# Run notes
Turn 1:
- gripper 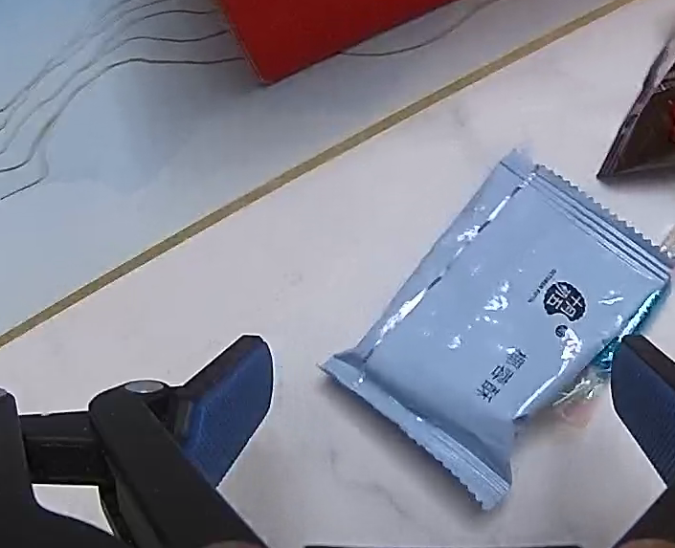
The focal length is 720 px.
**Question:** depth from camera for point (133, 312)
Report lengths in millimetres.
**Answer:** 231

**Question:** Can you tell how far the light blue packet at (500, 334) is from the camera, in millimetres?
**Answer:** 185

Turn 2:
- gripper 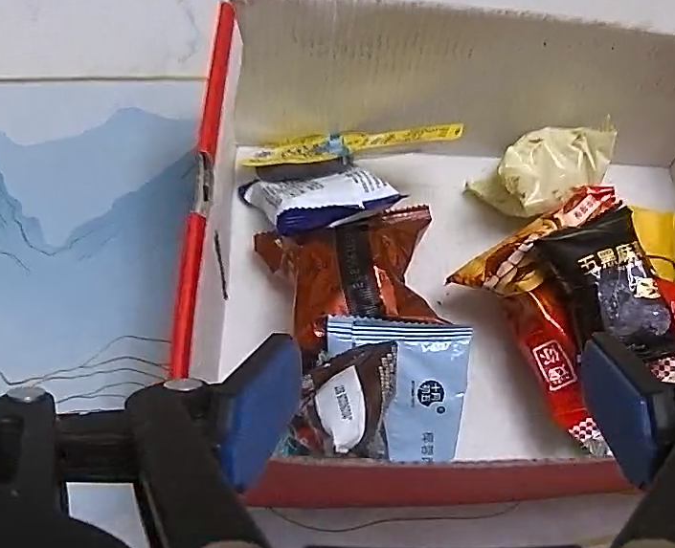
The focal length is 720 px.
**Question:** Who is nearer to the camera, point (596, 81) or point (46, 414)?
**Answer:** point (46, 414)

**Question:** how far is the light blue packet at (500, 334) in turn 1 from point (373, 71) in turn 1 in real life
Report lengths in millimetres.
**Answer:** 105

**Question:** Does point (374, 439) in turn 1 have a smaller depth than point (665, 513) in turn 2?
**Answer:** no

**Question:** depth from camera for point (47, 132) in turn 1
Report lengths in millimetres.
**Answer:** 257

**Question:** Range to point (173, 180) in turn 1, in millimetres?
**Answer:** 241

